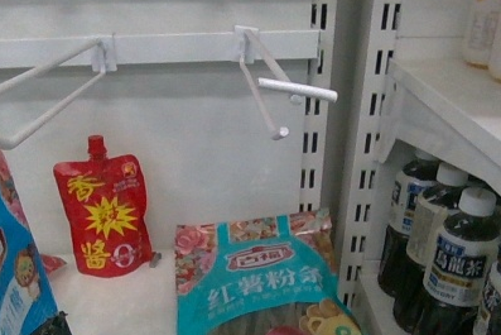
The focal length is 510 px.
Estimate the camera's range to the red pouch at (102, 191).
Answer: Close to 58.8 centimetres.
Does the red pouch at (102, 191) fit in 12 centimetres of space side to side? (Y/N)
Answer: Y
